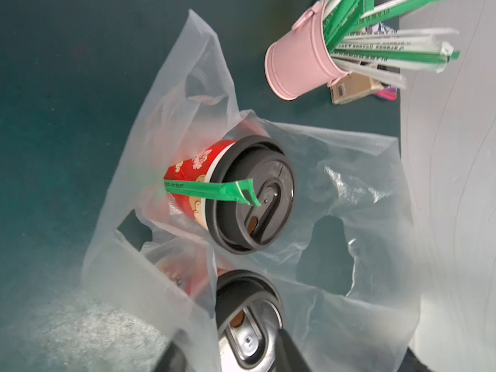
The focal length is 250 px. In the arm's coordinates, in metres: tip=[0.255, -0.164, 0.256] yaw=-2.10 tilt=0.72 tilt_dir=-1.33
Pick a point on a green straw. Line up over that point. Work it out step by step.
Green straw: pixel (212, 191)
Spot straight below the gripper: (123, 253)
Offset right in the picture ~ 0.028 m
Offset up in the picture ~ 0.061 m
Picture right, in the arm's axes = (cos(yaw), sin(yaw)) = (cos(-2.10), sin(-2.10)) = (-0.505, -0.863)
Picture up, in the arm's axes = (-sin(yaw), cos(yaw)) = (0.863, -0.505)
Move = offset right * picture right + offset up * picture up = 0.028 * (-0.505, -0.863) + 0.061 * (0.863, -0.505) = (0.039, -0.055) m
Target = tip + move = (0.255, -0.164) + (0.039, -0.055) = (0.294, -0.219) m
Length of the move = sqrt(0.039**2 + (-0.055)**2) = 0.067 m
Lined up before the move (within 0.02 m)? 0.067 >= 0.02, so no
